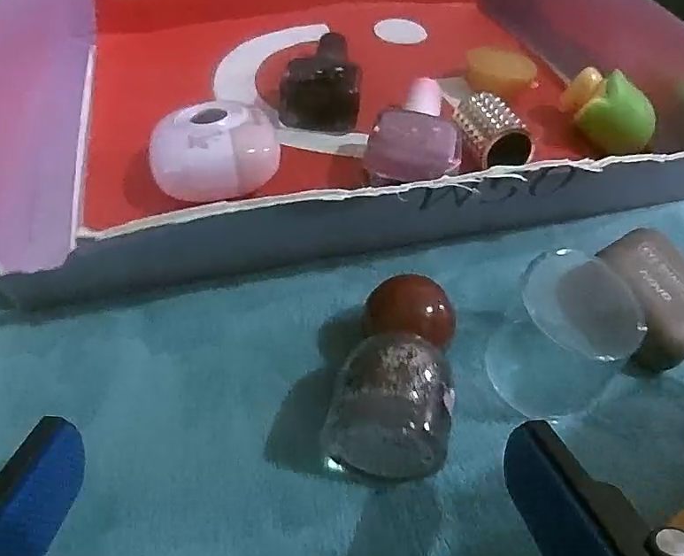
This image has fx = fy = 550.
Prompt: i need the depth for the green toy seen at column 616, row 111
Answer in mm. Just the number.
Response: 223

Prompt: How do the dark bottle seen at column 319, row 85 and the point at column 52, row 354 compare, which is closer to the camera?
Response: point at column 52, row 354

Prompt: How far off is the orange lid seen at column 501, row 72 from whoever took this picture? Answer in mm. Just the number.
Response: 253

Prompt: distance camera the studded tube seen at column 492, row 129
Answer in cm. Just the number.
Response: 20.6

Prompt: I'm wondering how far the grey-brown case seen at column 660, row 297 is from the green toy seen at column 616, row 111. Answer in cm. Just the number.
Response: 10.5

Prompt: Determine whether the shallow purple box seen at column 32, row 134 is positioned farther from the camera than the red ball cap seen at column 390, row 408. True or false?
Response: True.

